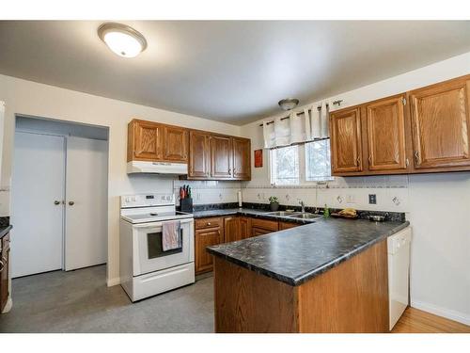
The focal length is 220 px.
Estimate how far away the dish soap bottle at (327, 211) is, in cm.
266.4
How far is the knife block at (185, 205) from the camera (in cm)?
323.5
